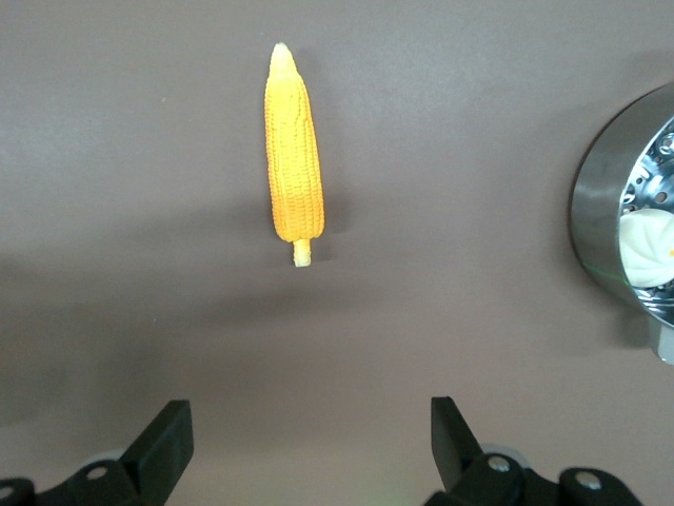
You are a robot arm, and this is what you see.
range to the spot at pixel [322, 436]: 50.3 centimetres
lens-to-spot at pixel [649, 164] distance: 41.0 centimetres
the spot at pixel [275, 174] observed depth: 38.3 centimetres
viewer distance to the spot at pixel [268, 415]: 49.6 centimetres
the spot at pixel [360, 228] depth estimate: 43.1 centimetres
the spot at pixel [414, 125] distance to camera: 40.2 centimetres
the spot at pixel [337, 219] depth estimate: 42.9 centimetres
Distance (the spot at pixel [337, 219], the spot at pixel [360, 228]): 2.6 centimetres
